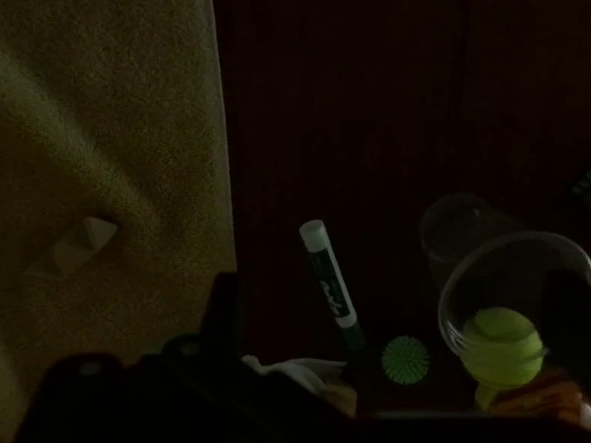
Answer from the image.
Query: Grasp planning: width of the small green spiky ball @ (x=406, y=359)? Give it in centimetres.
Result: ~4.1 cm
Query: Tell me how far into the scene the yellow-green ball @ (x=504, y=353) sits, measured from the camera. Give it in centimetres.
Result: ~42.5 cm
